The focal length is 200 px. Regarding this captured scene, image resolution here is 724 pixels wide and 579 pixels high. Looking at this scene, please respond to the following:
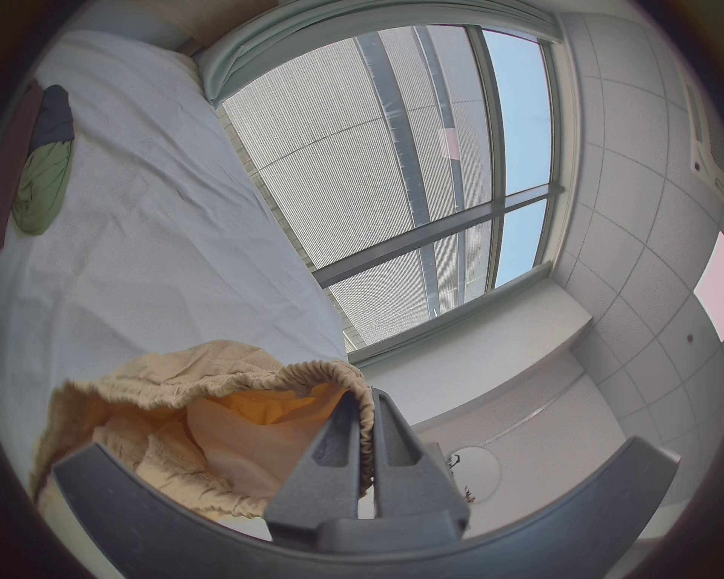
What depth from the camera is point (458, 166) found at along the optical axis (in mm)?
1178

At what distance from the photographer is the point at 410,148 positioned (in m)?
1.044

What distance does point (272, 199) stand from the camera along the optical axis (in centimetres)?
104.7

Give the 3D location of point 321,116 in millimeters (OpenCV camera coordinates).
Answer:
(-213, -923, 811)

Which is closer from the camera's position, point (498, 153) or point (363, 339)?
point (498, 153)

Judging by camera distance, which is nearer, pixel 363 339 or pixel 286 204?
pixel 286 204

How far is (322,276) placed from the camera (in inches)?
56.48

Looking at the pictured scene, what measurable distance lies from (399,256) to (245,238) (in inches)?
40.88

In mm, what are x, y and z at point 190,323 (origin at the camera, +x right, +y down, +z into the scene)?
(-338, 66, 304)

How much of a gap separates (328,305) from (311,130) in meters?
1.104

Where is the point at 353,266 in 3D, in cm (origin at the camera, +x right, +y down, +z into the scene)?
(-5.8, -16.9, 139.5)

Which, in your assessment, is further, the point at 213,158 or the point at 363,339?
the point at 363,339

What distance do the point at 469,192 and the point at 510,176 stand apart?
481mm

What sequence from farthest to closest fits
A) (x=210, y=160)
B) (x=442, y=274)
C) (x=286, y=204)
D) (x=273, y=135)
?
(x=442, y=274) → (x=286, y=204) → (x=273, y=135) → (x=210, y=160)

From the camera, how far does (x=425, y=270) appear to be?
5.257 feet

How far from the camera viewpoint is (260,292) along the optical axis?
0.607 meters

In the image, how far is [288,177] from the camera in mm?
992

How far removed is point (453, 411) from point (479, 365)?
523 millimetres

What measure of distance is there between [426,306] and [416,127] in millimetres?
1518

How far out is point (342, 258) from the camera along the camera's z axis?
147.0 cm

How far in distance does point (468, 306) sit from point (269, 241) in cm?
191.8

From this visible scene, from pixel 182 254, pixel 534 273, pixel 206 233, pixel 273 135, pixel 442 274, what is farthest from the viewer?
pixel 534 273

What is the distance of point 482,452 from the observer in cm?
157.4
